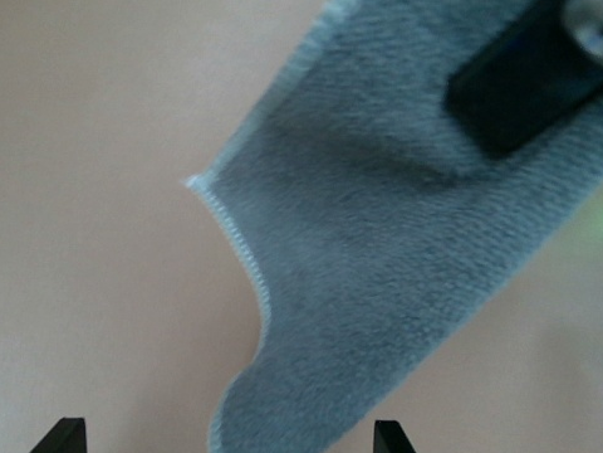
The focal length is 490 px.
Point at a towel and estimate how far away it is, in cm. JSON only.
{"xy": [366, 215], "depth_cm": 14.5}
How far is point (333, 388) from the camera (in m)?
0.139
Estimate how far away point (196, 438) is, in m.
0.350
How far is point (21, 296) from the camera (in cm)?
34.5
